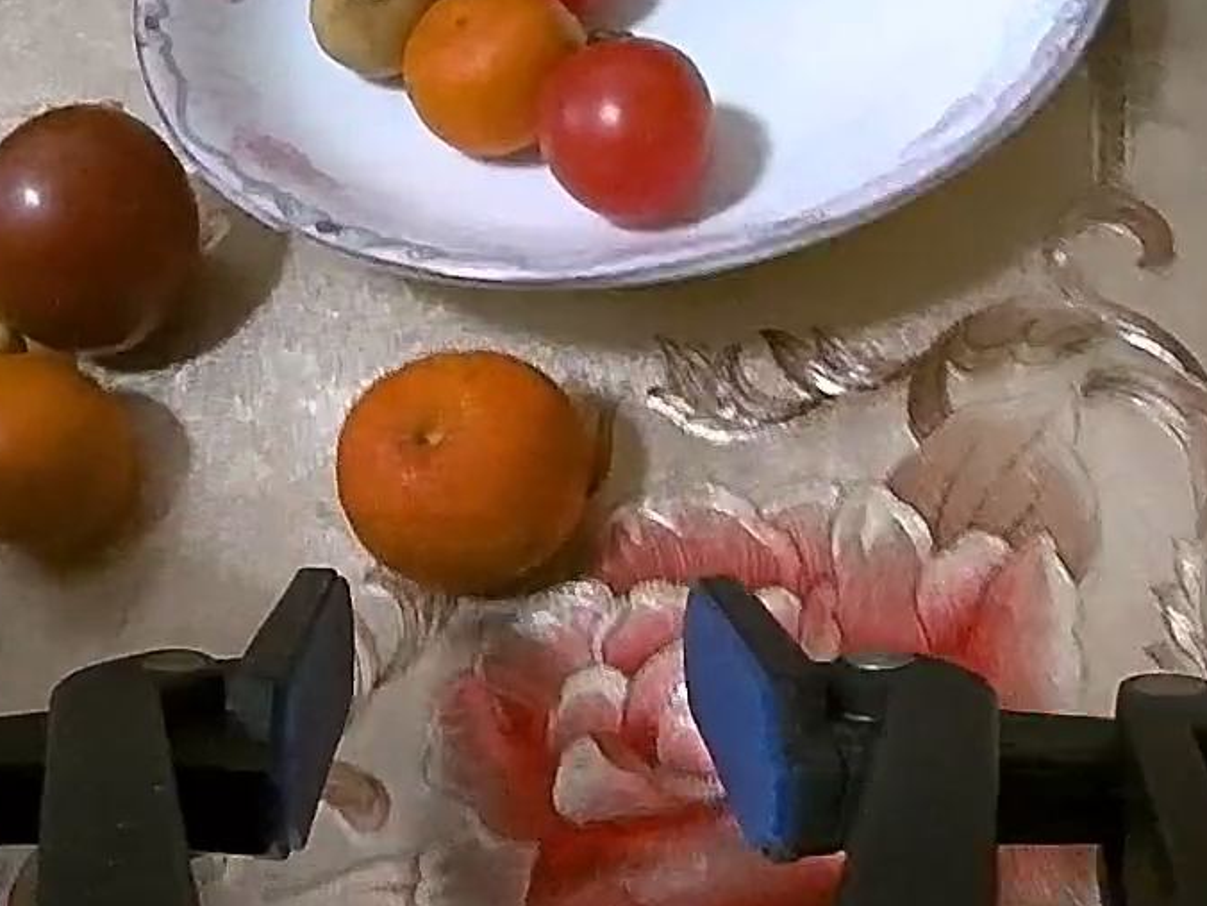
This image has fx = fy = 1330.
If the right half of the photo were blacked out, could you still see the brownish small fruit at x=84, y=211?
yes

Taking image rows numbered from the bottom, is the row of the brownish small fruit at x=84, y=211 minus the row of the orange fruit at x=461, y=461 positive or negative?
positive

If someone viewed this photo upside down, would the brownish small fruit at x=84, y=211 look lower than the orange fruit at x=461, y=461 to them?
yes

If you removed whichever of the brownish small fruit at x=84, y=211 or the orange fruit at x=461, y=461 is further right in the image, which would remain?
the brownish small fruit

